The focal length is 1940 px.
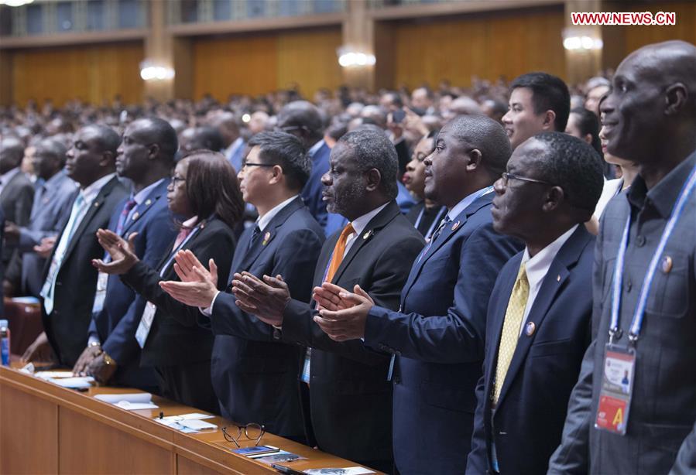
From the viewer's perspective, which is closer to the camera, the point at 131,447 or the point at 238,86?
the point at 131,447

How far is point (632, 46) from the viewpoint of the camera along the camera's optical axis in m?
28.0

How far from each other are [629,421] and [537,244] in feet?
3.78

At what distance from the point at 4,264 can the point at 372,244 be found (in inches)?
329

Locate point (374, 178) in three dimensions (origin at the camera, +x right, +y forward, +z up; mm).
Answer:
(91, 6719, 205)

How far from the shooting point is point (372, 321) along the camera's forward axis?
5.47m

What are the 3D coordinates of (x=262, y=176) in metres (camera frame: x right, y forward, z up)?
(-0.34, 7.68, 0.24)

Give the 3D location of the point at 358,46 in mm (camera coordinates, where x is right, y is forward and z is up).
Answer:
(196, 35094, 3455)

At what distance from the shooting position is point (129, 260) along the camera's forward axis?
308 inches

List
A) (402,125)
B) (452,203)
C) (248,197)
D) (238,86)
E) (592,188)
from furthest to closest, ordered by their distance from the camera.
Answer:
(238,86), (402,125), (248,197), (452,203), (592,188)

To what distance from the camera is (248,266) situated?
24.2ft

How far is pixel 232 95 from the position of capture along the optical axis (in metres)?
35.3

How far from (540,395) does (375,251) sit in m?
1.78

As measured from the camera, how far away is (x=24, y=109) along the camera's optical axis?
42.7 meters

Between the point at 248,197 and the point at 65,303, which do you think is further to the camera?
the point at 65,303

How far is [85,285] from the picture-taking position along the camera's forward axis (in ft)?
31.2

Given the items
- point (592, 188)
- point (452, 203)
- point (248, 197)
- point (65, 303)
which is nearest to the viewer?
point (592, 188)

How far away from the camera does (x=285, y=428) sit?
7316 mm

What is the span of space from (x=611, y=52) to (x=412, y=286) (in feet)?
79.3

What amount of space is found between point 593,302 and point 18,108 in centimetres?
3726

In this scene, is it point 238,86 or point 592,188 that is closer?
point 592,188

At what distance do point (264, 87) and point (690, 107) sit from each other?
36099 millimetres

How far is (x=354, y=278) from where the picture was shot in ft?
20.9
